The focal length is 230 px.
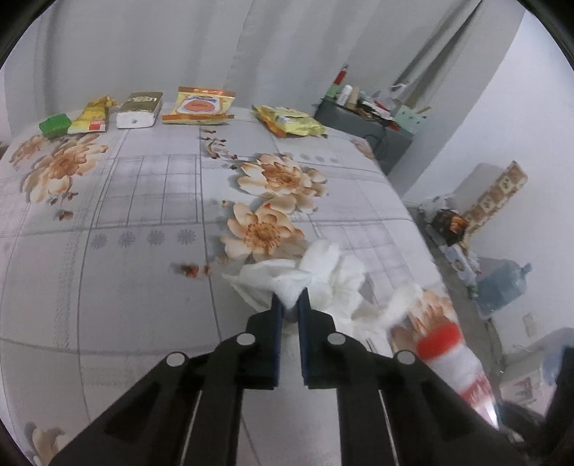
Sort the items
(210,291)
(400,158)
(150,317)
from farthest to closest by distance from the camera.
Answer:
(400,158) → (210,291) → (150,317)

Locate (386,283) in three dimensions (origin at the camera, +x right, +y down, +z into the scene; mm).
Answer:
(96, 48, 198)

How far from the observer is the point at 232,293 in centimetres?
14.5

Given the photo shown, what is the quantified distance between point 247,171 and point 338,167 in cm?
13.7

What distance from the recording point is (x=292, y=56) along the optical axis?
66.1cm

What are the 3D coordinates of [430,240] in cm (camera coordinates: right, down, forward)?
(89.8, 3.8, 120.2)

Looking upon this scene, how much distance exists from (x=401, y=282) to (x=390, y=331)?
0.06m

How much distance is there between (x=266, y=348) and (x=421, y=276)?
220 millimetres

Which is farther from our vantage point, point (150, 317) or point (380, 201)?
point (380, 201)

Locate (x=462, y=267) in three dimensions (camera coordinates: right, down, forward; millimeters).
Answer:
(1102, 202, 1085)

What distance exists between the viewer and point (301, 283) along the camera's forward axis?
11.9 centimetres

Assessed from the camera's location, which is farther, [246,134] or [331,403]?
[246,134]

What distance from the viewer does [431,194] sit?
131.4 centimetres

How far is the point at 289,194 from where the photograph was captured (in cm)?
22.9

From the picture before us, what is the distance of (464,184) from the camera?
1.27 meters

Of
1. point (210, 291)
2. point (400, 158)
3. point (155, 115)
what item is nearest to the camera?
point (210, 291)

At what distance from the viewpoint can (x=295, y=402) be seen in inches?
4.37

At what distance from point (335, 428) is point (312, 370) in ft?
0.31

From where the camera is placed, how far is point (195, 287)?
13.8 cm

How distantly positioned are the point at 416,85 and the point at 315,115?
0.76 metres

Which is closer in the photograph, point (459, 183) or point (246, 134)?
point (246, 134)

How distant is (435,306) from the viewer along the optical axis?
0.20 metres

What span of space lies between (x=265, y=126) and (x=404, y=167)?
1200 mm
